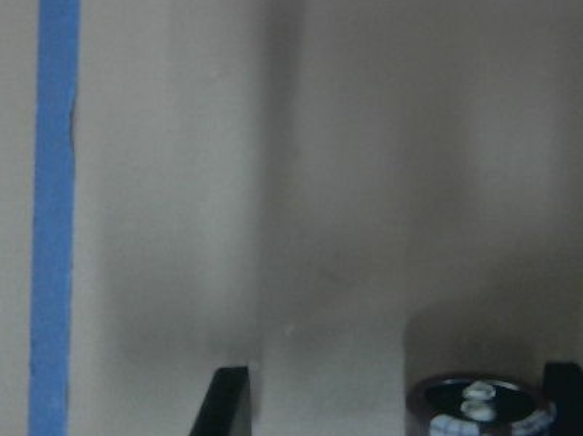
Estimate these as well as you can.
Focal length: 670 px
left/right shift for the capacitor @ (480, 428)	right: 1.4 cm
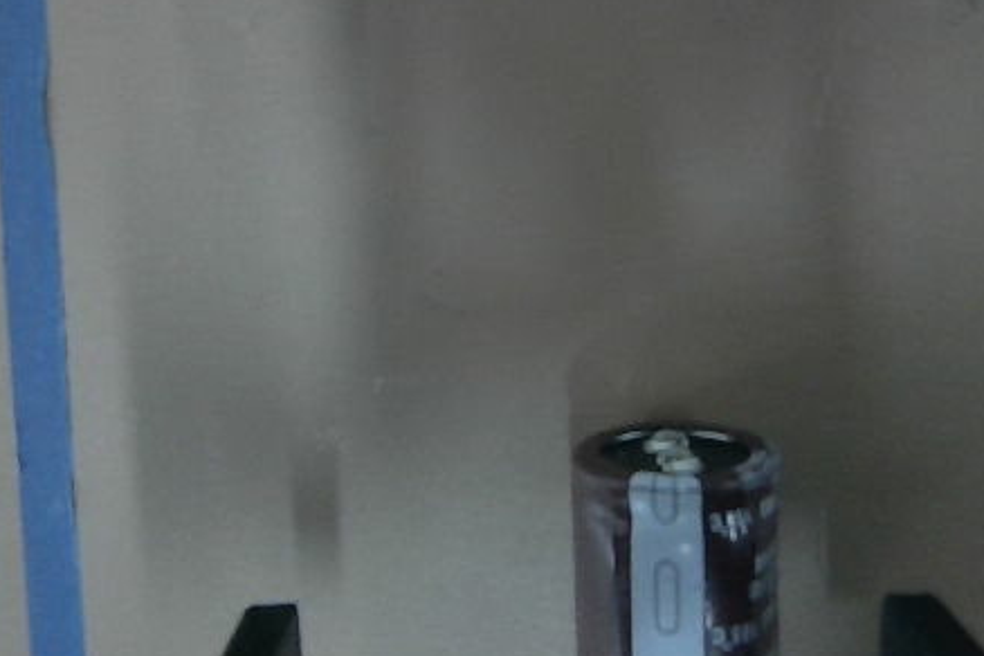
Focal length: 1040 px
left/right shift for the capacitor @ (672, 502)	right: 1.1 cm
